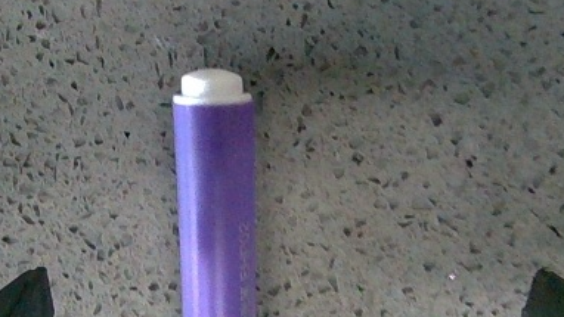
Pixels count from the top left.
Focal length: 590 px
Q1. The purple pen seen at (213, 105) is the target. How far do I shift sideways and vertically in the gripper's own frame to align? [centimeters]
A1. 1.1 cm to the left and 2.4 cm up

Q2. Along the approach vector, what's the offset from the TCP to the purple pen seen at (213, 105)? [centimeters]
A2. ~2.6 cm

